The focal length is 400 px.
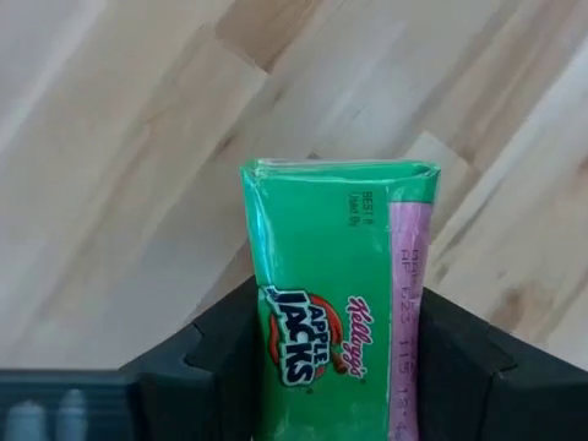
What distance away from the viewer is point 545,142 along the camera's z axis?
0.230m

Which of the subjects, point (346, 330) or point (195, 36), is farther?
point (195, 36)

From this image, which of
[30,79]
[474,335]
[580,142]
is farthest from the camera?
[580,142]

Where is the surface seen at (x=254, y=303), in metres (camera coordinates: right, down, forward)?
(-0.008, 0.018, 0.085)

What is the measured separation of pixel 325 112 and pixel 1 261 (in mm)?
198

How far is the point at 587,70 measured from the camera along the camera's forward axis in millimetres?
228

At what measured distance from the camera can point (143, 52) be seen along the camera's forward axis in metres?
0.213

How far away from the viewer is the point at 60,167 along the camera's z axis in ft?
0.709

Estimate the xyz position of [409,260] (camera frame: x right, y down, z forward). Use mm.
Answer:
(24, 8, 81)

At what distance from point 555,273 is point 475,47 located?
0.143 m

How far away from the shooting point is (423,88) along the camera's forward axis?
22.4cm

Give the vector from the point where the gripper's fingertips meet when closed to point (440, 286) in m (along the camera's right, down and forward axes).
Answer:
(0.076, 0.019, 0.125)

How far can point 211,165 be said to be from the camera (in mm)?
221

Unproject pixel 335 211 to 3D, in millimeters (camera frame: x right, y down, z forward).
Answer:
(8, -2, 80)

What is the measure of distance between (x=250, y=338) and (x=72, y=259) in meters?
0.185

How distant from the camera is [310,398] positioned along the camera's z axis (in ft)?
0.270

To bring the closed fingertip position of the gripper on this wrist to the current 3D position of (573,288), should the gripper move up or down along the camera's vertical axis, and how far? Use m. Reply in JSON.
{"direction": "down", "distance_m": 0.022}

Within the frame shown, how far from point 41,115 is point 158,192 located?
7.4 centimetres

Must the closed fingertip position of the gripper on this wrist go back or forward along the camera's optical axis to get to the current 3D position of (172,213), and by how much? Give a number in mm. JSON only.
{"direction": "forward", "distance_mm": 113}

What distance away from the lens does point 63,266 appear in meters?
0.221

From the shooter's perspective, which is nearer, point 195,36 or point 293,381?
point 293,381

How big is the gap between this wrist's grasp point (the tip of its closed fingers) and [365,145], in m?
0.135

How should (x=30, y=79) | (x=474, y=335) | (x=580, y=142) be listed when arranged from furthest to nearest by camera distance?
1. (x=580, y=142)
2. (x=30, y=79)
3. (x=474, y=335)

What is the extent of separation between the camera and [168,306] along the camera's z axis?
0.227m

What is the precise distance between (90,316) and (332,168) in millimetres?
200

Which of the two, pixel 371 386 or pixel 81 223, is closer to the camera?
pixel 371 386

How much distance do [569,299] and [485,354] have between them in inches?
8.92
